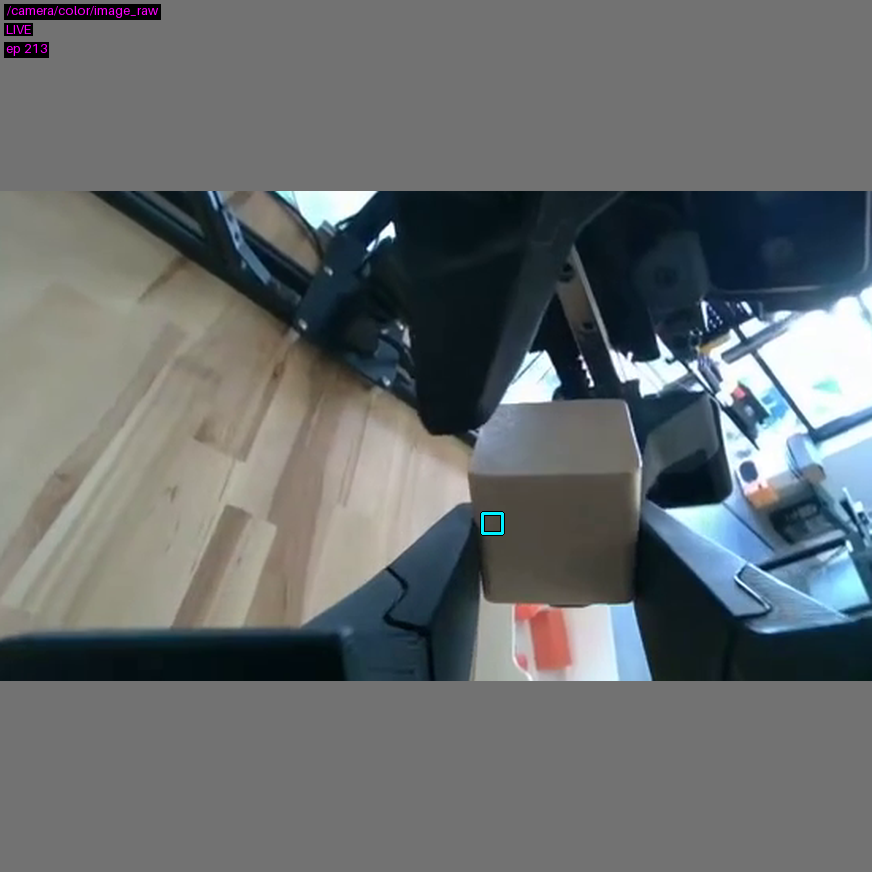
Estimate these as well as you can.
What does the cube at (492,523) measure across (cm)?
3.0
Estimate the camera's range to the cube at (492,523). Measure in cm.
9.2
